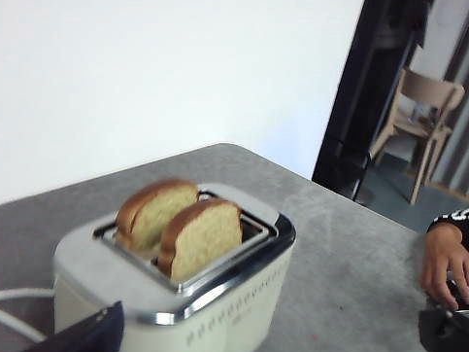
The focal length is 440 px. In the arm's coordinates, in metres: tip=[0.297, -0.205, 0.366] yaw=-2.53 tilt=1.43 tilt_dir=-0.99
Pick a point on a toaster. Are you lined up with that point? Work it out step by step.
Toaster: pixel (175, 322)
Where the gripper would land if lowered straight down: below the picture
Gap right in the picture ≈ -0.052 m
Gap up in the picture ≈ 0.180 m
Picture right, in the arm's axes = (cos(yaw), sin(yaw)) = (cos(-2.53), sin(-2.53)) = (-0.819, -0.574)
Picture up, in the arm's axes = (-sin(yaw), cos(yaw)) = (0.574, -0.819)
Move = gap right × picture right + gap up × picture up = -0.052 × (-0.819, -0.574) + 0.180 × (0.574, -0.819) = (0.146, -0.118) m
New position = tip + move = (0.297, -0.205) + (0.146, -0.118) = (0.443, -0.323) m
Distance to move = √(0.146² + (-0.118)²) = 0.188 m
Lined up (within 0.02 m)? 0.188 ≥ 0.02, so no
